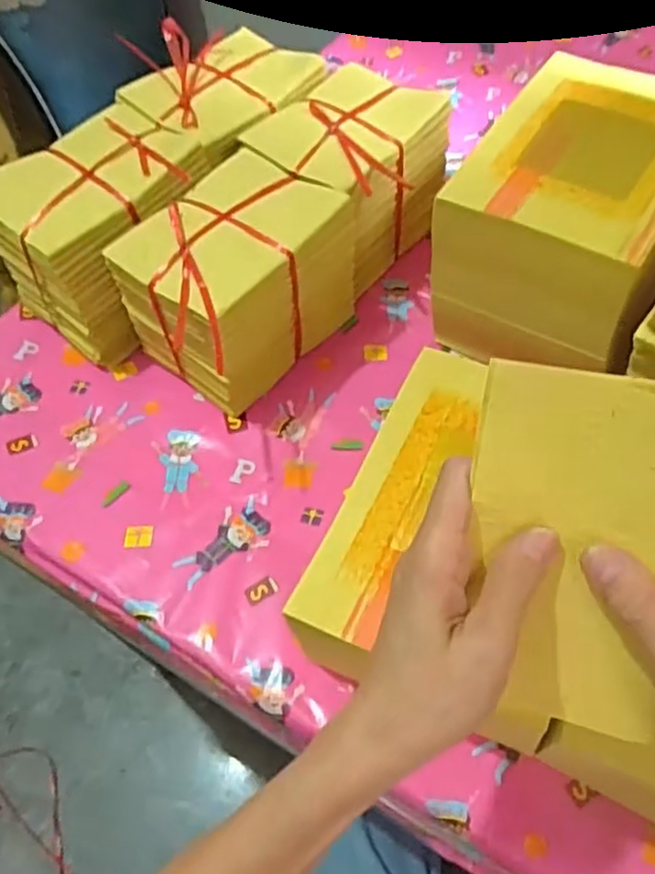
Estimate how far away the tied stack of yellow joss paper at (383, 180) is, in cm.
66.3
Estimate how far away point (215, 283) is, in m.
0.53
